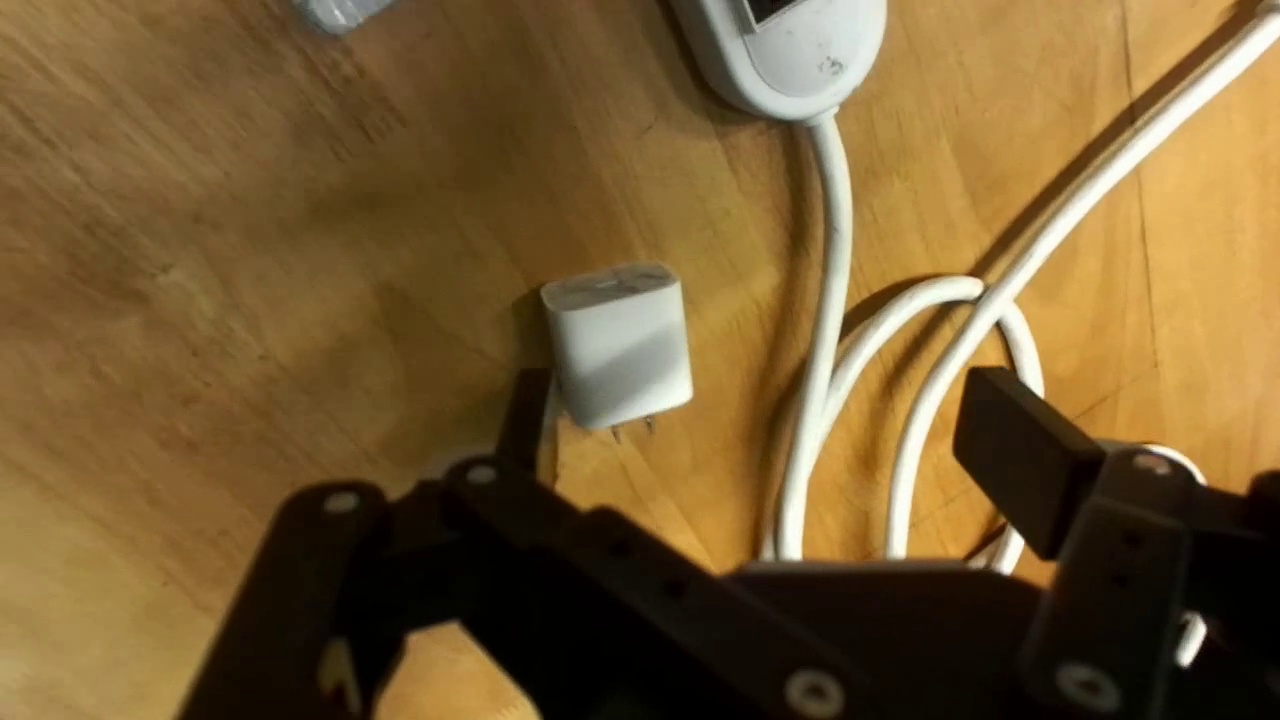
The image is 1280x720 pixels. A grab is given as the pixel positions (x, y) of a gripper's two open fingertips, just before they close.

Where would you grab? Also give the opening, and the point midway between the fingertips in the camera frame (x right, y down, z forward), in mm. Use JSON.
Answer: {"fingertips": [[515, 359], [696, 312]], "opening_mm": 63, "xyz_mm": [-11, -9, 245]}

